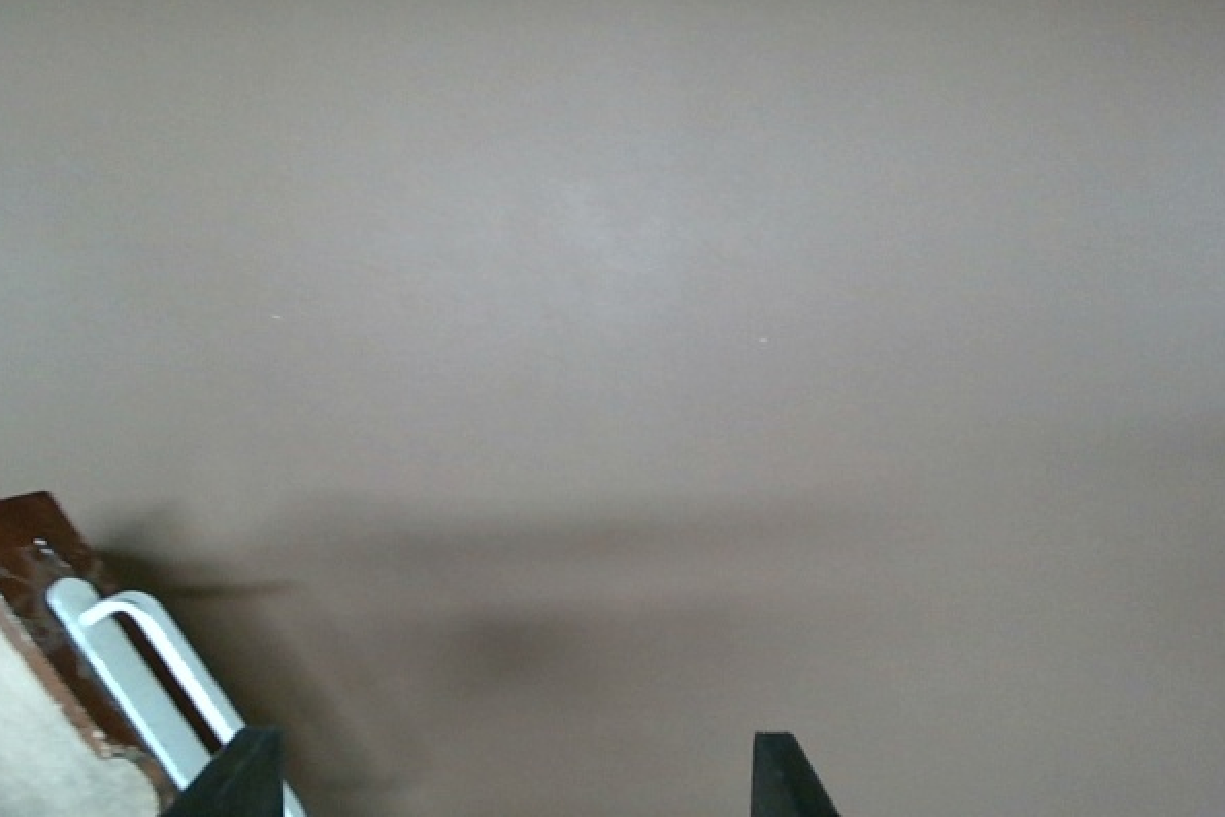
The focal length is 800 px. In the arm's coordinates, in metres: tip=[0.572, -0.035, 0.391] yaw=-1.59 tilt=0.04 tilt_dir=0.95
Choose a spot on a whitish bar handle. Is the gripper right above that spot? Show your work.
Whitish bar handle: pixel (139, 665)
Spot straight below the gripper: (571, 443)
Offset right in the image ≈ -0.220 m
Offset up in the image ≈ -0.091 m
Image right, in the arm's axes = (cos(yaw), sin(yaw)) = (cos(-1.59), sin(-1.59)) = (-0.019, -1.000)
Image up, in the arm's axes = (-sin(yaw), cos(yaw)) = (1.000, -0.019)
Move = offset right · image right + offset up · image up = -0.220 · (-0.019, -1.000) + (-0.091) · (1.000, -0.019) = (-0.087, 0.222) m
Goal = tip + move = (0.572, -0.035) + (-0.087, 0.222) = (0.485, 0.187) m
Length of the move = √((-0.087)² + 0.222²) = 0.238 m
Lined up (within 0.02 m)? 0.238 ≥ 0.02, so no
